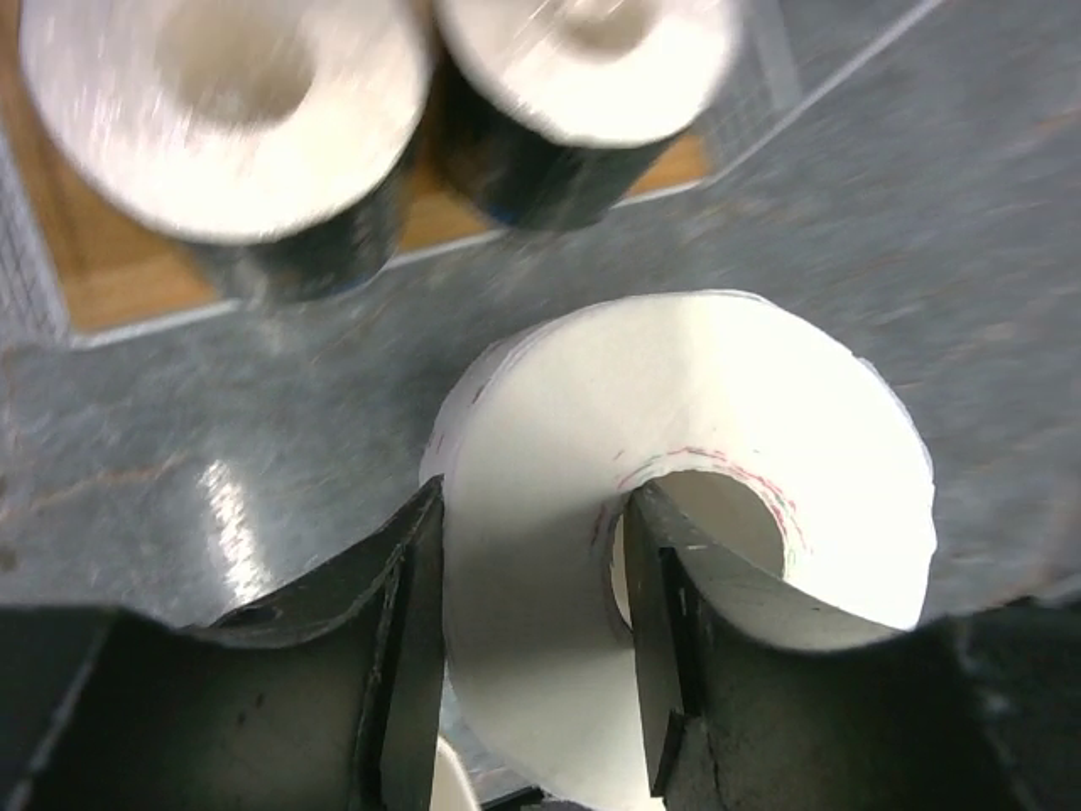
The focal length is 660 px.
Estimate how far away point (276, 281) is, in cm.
22.2
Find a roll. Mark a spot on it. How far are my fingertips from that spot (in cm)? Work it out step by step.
Where the fingertips would meet: pixel (542, 490), depth ≈ 14.9 cm
Roll: pixel (242, 125), depth ≈ 17.6 cm
Forward = object depth − fingertip depth = 17.6 − 14.9 = 2.7 cm
Right of the fingertips ≈ -8.1 cm
Down from the fingertips ≈ -9.4 cm
Straight-line distance = √(forward² + right² + down²) = √(2.7² + (-8.1)² + (-9.4)²) = 12.7 cm
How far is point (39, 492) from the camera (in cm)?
25.9
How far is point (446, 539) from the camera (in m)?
0.12
